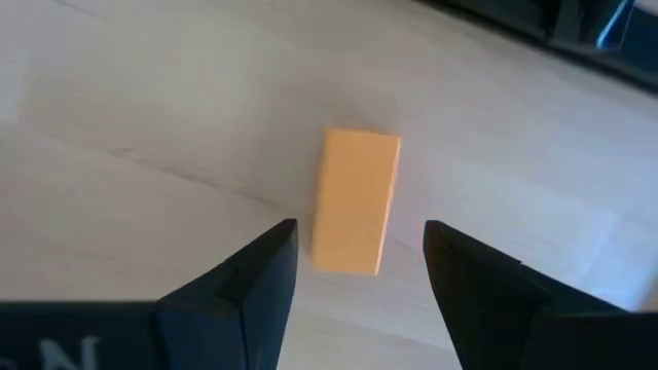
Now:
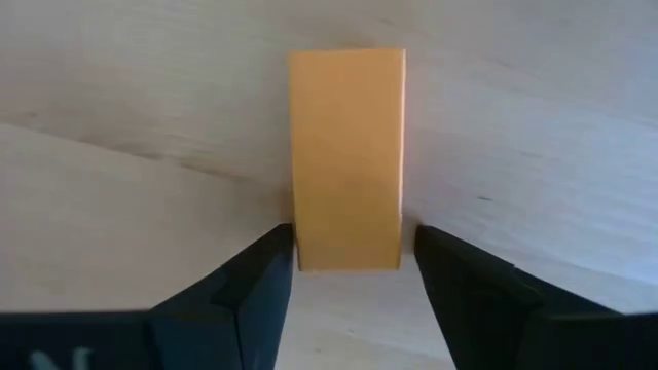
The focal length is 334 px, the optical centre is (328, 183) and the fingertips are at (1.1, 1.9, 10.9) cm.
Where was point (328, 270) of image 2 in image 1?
[333, 268]
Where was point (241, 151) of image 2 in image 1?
[279, 187]
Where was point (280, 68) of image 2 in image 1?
[314, 134]
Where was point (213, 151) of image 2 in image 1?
[259, 185]
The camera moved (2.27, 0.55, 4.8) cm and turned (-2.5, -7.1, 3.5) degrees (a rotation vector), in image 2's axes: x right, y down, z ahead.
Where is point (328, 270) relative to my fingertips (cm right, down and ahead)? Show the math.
Same point in image 1: (333, 268)
Lens distortion: small
Without the rotation = (333, 268) rotated by (2.5, 7.1, -3.5) degrees = (379, 252)
Parallax in x = 379 - 328 = 51 px
Pixels from centre = 379 - 328 = 51 px
Depth = (focal length * move right - pixels from centre * move ahead) / parallax = (334 * 2.27 - 51 * 4.8) / 51 = (758.18 - 244.8) / 51 = 513.38 / 51 = 10.1 cm
Right of the camera = (x - centre x) * depth / focal length = (328 - 328) * 10.1 / 334 = 0.0 cm
Down from the camera = (y - centre y) * depth / focal length = (270 - 183) * 10.1 / 334 = 2.6 cm
Offset = (right, down, depth) - fingertips = (0.0, 2.6, 10.1) - (1.1, 1.9, 10.9) = (-1.1, 0.7, -0.8) cm
Between the fingers? yes
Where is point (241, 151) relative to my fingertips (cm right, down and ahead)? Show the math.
Same point in image 1: (279, 187)
Lens distortion: small
Without the rotation = (279, 187) rotated by (2.5, 7.1, -3.5) degrees = (321, 174)
Parallax in x = 321 - 241 = 80 px
Pixels from centre = 321 - 328 = -7 px
Depth = (focal length * move right - pixels from centre * move ahead) / parallax = (334 * 2.27 - (-7) * 4.8) / 80 = (758.18 - (-33.6)) / 80 = 791.78 / 80 = 9.9 cm
Right of the camera = (x - centre x) * depth / focal length = (241 - 328) * 9.9 / 334 = -2.6 cm
Down from the camera = (y - centre y) * depth / focal length = (151 - 183) * 9.9 / 334 = -0.9 cm
Offset = (right, down, depth) - fingertips = (-2.6, -0.9, 9.9) - (1.1, 1.9, 10.9) = (-3.7, -2.8, -1.0) cm
Between the fingers? no
